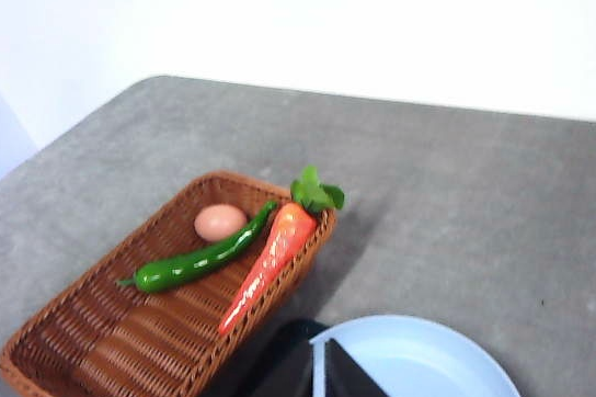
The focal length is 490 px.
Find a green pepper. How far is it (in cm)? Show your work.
Pixel: (165, 274)
Endpoints: (138, 288), (265, 223)
Span in the image = √((265 − 138)² + (288 − 223)²) = 143 px
Physical span ≈ 14.0 cm
Depth = focal length × physical span ÷ span in the image = 490 × 14.0 ÷ 143 = 48.0 cm
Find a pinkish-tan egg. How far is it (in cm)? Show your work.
Pixel: (218, 220)
Endpoints: (196, 232), (240, 210)
Span in the image = √((240 − 196)² + (232 − 210)²) = 49 px
Physical span ≈ 5.3 cm
Depth = focal length × physical span ÷ span in the image = 490 × 5.3 ÷ 49 = 53.0 cm
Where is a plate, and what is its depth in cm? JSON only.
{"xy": [443, 380], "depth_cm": 39.6}
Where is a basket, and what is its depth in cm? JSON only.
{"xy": [112, 360], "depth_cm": 46.5}
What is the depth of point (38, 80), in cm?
119.1
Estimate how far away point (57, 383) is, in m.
0.430
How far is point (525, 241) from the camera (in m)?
0.492
